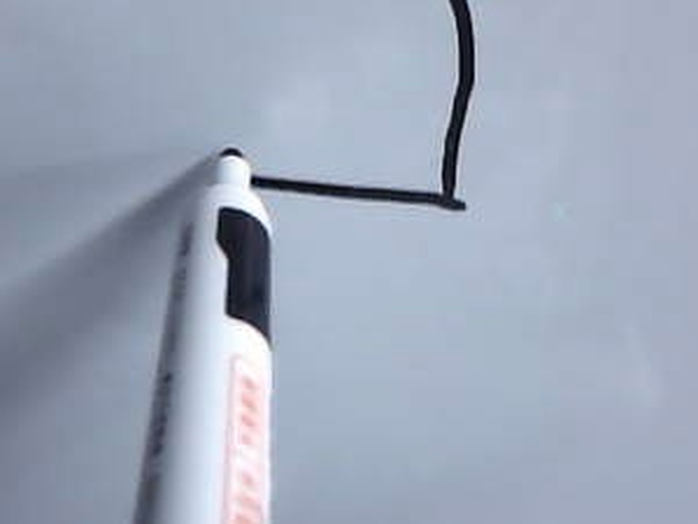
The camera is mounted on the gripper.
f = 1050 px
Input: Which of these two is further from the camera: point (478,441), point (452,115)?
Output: point (478,441)
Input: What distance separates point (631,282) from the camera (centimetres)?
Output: 20.3 cm
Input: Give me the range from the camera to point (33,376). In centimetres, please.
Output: 21.6 cm
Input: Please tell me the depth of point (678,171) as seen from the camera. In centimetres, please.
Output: 19.2 cm
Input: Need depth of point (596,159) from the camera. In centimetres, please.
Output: 19.2 cm
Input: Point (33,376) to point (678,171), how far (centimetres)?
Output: 13.2 cm
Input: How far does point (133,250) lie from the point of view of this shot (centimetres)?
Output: 20.4 cm
